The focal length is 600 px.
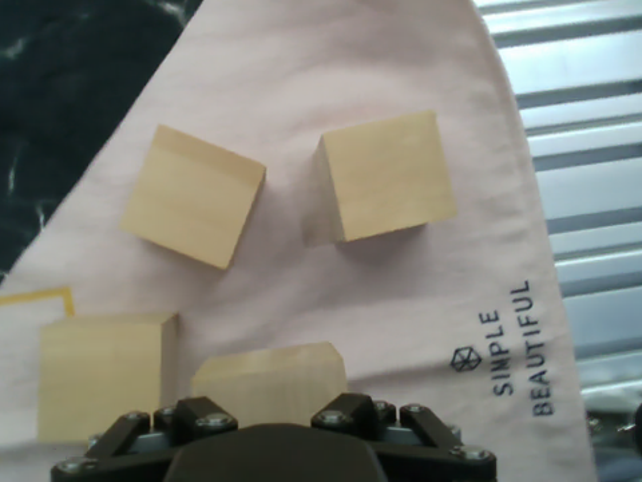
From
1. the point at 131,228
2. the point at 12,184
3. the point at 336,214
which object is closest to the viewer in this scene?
the point at 131,228

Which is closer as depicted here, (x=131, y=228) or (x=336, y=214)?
(x=131, y=228)

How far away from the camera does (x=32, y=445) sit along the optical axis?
34.6cm

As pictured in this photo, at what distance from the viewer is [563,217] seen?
1.265 ft

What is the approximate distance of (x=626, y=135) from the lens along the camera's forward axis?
0.391 meters

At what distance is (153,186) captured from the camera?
0.997 ft

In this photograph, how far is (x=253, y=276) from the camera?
1.195 ft

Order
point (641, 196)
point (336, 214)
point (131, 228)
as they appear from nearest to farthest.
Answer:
1. point (131, 228)
2. point (336, 214)
3. point (641, 196)

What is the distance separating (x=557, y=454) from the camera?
37.3 centimetres

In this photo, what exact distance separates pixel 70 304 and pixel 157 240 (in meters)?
0.091

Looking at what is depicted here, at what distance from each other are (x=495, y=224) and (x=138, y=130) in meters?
0.224

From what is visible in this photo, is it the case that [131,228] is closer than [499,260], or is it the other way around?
[131,228]

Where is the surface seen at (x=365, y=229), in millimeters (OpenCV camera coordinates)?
(23, -6, 314)

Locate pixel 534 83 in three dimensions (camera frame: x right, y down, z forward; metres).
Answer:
(0.133, -0.098, 0.387)

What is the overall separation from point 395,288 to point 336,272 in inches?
1.46

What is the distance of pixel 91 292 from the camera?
0.355 m

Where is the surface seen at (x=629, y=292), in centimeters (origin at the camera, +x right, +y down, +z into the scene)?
(19.0, 3.2, 38.7)

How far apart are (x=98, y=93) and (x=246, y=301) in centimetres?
15.5

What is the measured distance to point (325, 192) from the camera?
1.162 ft

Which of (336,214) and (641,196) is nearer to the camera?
(336,214)

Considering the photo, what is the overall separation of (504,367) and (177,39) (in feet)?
0.921

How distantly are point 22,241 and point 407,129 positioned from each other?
23.3 cm

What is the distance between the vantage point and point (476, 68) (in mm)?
370
